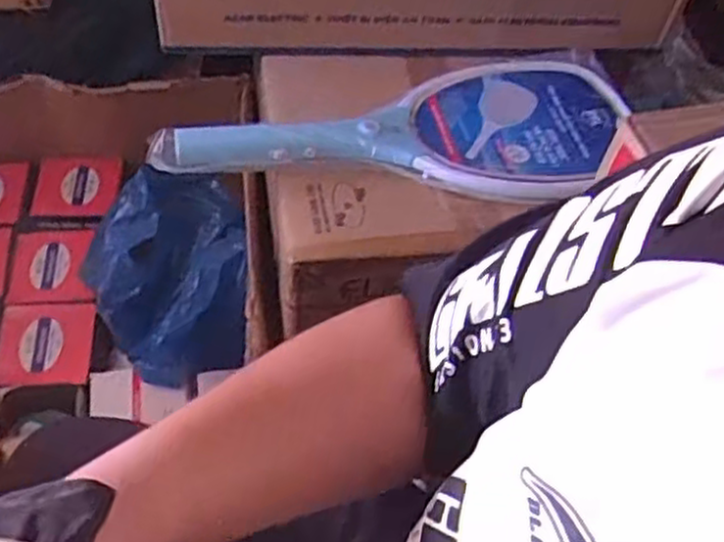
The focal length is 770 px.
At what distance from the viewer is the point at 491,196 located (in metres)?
0.786

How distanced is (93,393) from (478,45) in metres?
0.638

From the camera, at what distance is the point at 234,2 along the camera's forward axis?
2.793 ft

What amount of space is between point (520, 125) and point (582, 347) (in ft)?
1.950

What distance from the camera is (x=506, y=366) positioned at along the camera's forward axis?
34.7 centimetres

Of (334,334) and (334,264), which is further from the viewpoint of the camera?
(334,264)

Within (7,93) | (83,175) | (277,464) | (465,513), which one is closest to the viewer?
(465,513)

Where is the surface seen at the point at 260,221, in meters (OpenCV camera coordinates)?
(-0.108, -0.053, 0.810)

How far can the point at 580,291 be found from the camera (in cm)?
31.6

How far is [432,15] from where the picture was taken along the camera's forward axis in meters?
0.877

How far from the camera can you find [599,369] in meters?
0.284

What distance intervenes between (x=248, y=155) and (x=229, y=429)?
46.8 centimetres

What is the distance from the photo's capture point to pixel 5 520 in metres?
0.258

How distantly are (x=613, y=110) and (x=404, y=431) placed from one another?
2.014ft

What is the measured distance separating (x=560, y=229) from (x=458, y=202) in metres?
0.430

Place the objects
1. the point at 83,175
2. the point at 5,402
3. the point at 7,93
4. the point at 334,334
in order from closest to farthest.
the point at 334,334 < the point at 5,402 < the point at 7,93 < the point at 83,175

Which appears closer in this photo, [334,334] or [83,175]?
[334,334]

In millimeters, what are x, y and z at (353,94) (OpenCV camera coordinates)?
(-12, -223, 970)

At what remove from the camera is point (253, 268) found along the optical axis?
0.820m

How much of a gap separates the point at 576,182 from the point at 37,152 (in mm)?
755

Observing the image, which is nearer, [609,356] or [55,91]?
[609,356]

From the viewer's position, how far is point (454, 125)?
0.874m

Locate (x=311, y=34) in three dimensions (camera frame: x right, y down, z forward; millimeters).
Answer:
(-58, -270, 875)
